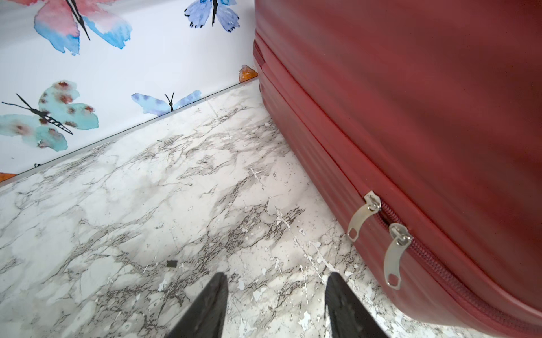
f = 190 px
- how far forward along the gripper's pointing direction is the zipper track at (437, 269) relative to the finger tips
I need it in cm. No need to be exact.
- 2 cm
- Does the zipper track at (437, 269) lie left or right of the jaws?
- right
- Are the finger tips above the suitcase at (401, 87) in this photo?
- no
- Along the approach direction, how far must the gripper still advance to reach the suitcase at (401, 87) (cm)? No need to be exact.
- 5 cm
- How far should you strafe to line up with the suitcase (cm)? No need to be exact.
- right: 7 cm
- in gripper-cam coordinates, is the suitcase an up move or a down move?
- up
